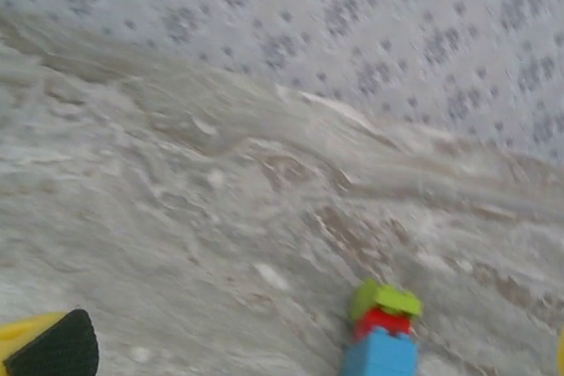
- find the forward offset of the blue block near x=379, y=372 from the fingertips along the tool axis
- Close to 5.6 inches.
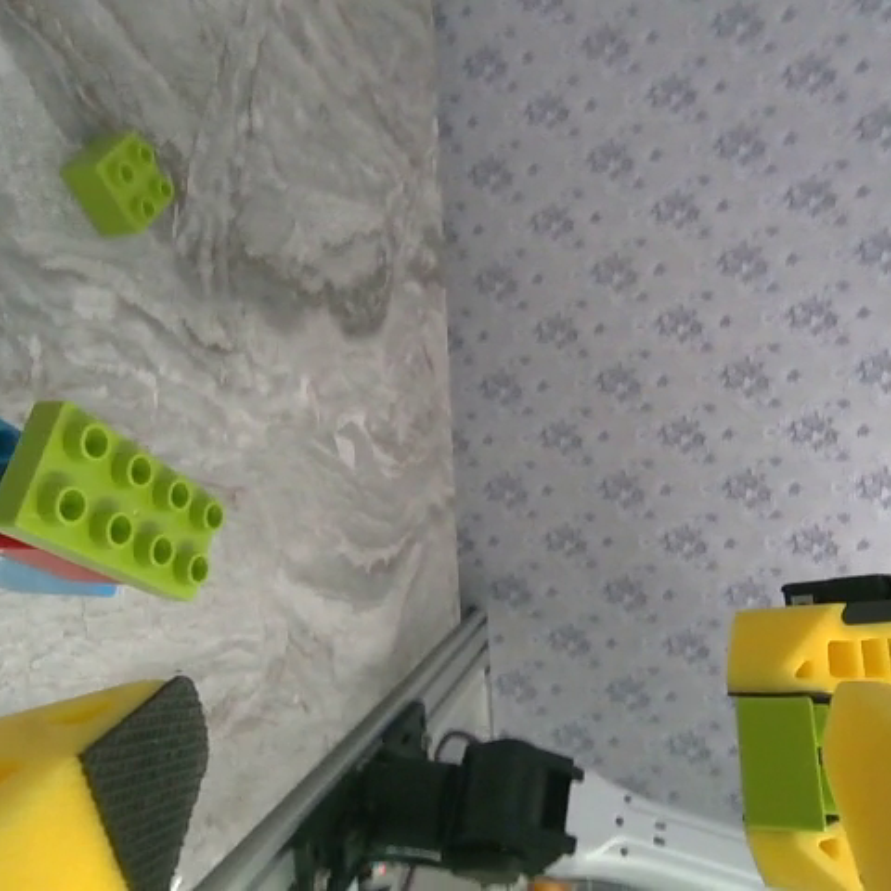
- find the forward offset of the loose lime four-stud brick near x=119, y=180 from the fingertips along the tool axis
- Close to 9.4 inches.
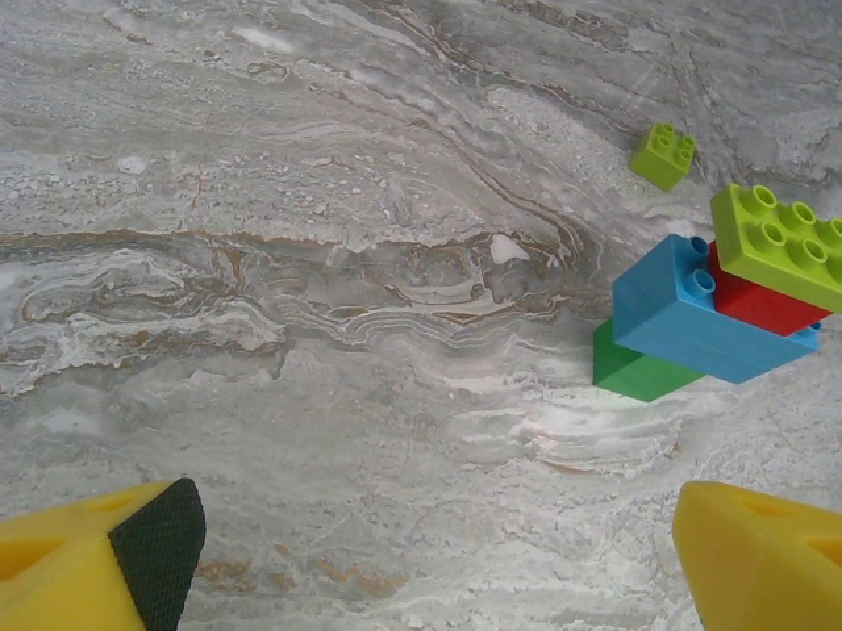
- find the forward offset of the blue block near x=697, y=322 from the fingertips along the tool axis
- Close to 4.1 inches.
